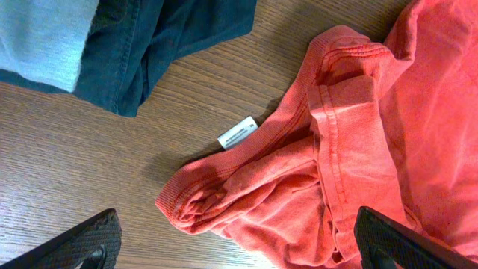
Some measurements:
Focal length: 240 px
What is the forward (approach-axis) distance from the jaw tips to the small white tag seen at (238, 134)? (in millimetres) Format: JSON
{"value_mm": 109}

